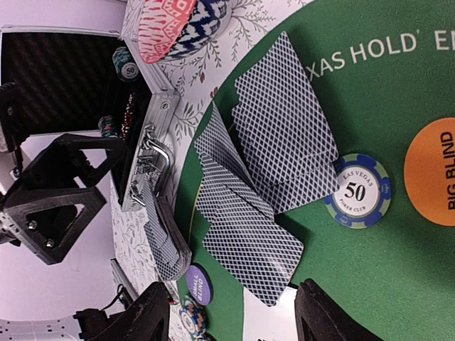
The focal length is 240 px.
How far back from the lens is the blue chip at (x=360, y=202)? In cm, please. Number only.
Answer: 11.2
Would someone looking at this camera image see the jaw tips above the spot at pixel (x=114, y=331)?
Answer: yes
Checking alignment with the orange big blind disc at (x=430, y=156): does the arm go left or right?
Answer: right
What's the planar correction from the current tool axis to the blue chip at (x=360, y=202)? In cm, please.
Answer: right by 6.7, then up by 2.4
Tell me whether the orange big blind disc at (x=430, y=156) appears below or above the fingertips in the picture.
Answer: above
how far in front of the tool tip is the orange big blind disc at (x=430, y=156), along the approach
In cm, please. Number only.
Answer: 1.5
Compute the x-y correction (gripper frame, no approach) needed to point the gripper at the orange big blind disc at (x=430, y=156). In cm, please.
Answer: right by 9.0, then up by 5.7
